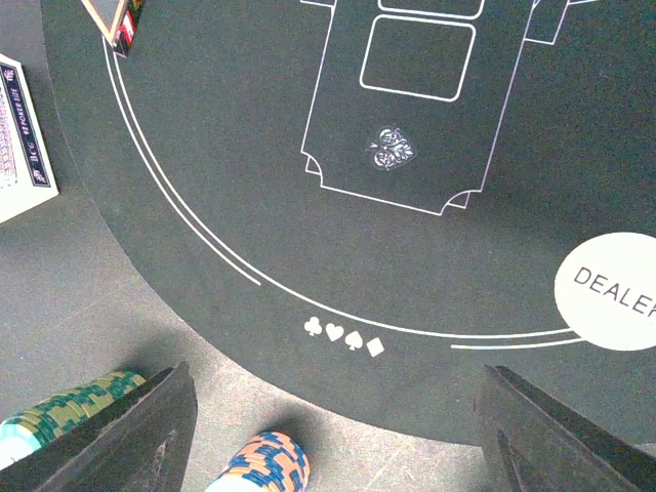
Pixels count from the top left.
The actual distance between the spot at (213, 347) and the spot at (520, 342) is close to 15.6 centimeters.
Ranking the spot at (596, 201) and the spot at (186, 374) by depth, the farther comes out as the spot at (596, 201).
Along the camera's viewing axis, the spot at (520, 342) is 17.4 centimeters out.
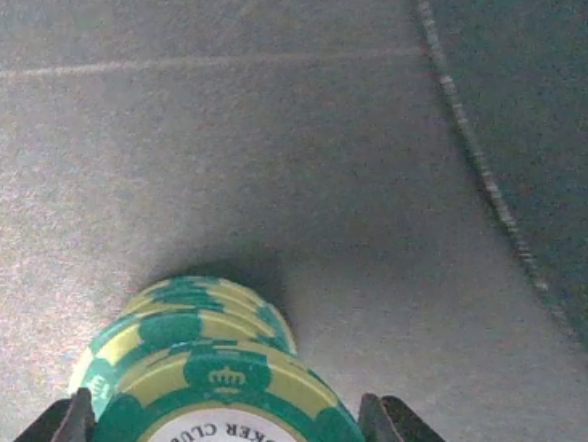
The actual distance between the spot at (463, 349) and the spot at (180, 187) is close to 7.0 centimeters.
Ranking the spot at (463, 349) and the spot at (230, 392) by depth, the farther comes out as the spot at (463, 349).
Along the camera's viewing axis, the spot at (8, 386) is 13.5 centimeters out.
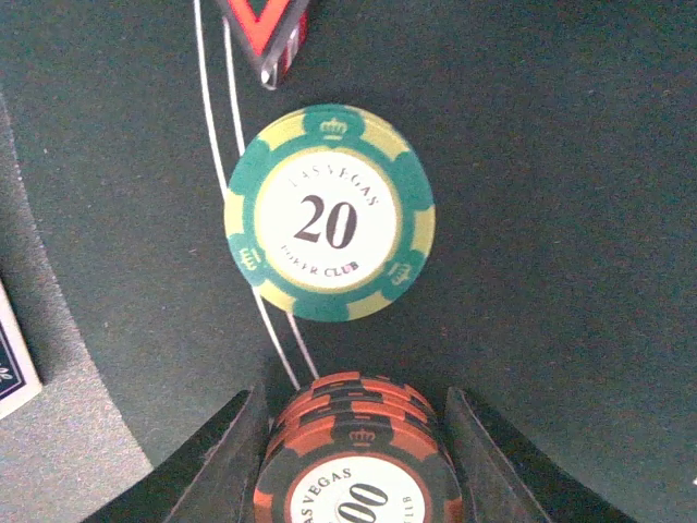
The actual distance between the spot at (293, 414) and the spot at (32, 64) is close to 9.1 centimeters.
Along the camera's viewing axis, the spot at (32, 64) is 8.8 centimeters out.
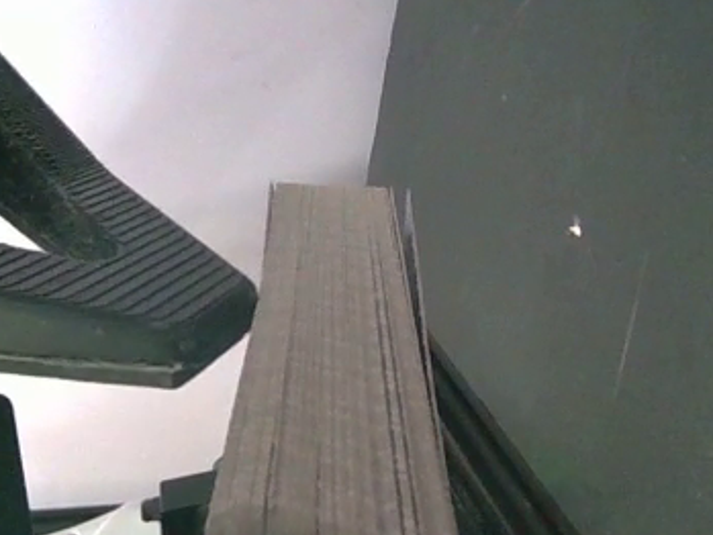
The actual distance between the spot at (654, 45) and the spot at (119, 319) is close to 26.2 centimeters.
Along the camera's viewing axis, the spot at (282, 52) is 59.0 centimeters out.
